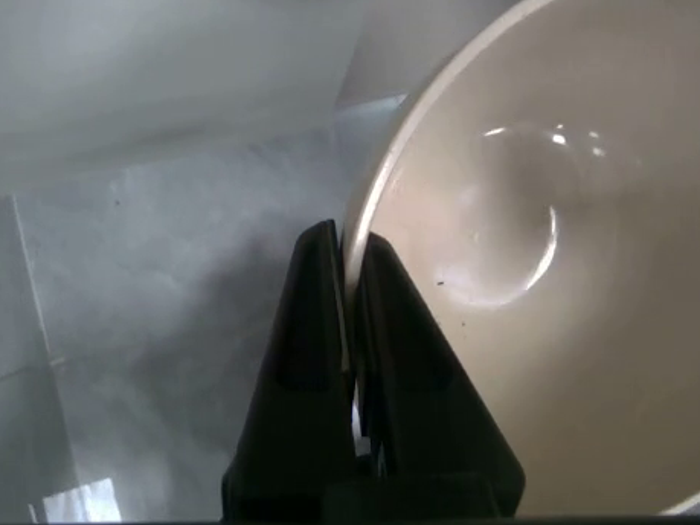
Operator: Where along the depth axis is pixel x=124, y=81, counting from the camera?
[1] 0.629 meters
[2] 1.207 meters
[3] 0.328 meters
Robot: 3
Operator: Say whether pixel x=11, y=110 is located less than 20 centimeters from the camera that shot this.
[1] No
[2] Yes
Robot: 1
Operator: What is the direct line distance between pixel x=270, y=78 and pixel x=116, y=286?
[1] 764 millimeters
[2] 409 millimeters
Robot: 2
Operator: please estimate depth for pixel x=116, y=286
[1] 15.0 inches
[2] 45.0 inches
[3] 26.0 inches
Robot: 3
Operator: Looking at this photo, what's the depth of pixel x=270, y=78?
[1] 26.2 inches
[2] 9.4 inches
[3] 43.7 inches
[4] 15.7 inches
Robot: 4
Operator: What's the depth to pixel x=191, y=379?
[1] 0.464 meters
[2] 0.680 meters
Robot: 2
